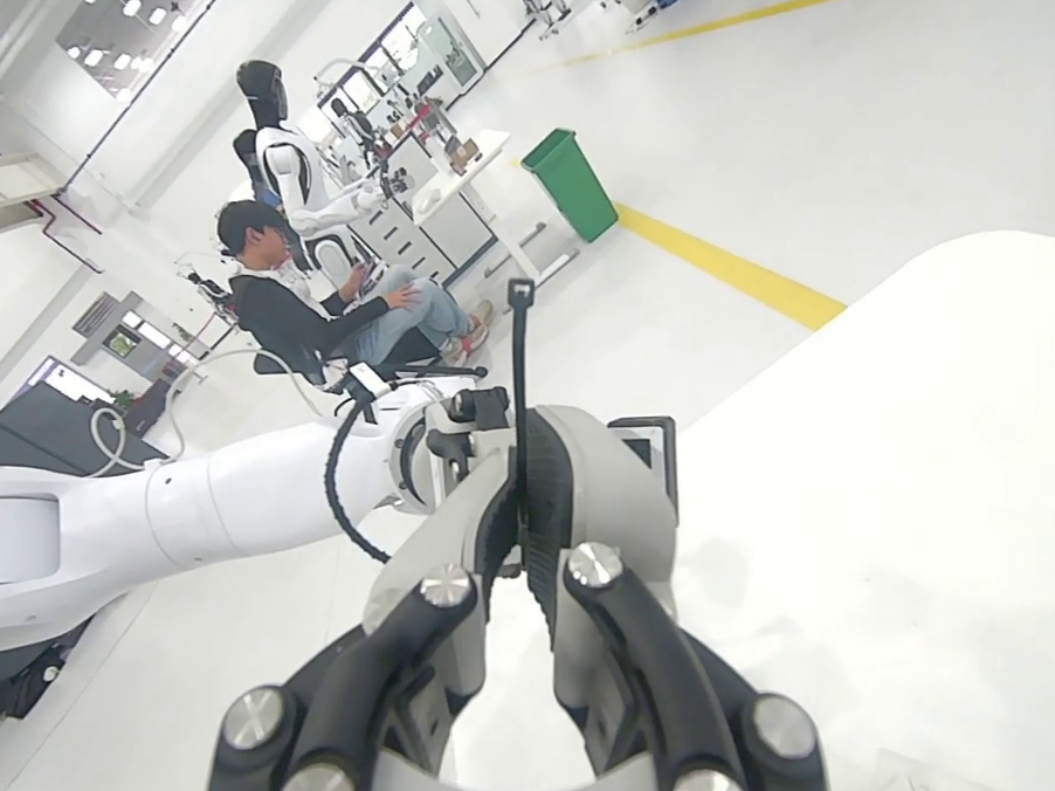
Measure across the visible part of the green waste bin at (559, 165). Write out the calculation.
Physical span ≈ 48.9 cm
Edge pixels: (542, 142), (611, 226)
Apparent span = sqrt((611 - 542)^2 + (226 - 142)^2) = 109 px
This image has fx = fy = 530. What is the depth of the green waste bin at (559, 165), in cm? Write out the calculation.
Depth = focal length * physical span / apparent span = 530 * 48.9 / 109 = 237.8 cm
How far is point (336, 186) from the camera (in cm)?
274.0
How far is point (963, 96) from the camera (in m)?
1.55
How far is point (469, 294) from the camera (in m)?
3.20
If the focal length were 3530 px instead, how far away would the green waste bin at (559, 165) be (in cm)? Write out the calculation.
Depth = focal length * physical span / apparent span = 3530 * 48.9 / 109 = 1583.6 cm
